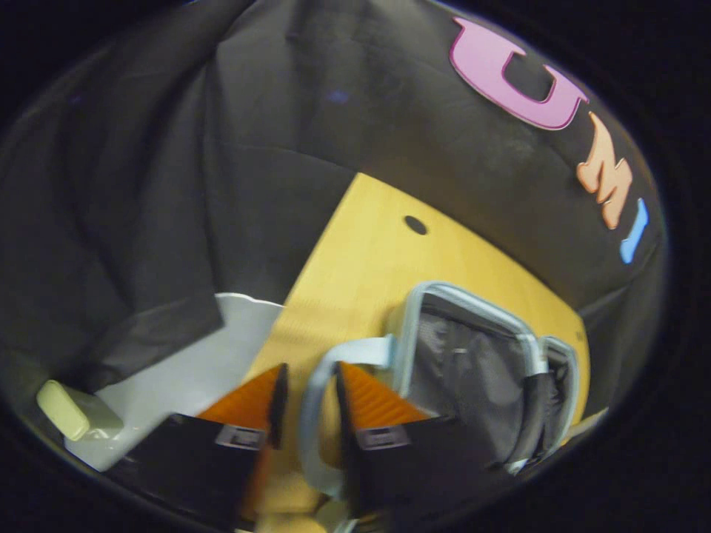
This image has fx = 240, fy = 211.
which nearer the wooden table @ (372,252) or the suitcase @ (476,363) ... the suitcase
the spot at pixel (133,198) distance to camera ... 0.294 m
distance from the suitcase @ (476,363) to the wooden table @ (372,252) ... 0.214 m
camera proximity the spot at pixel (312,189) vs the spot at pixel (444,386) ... the spot at pixel (444,386)
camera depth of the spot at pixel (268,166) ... 0.471 m
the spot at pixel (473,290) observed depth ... 0.380 m
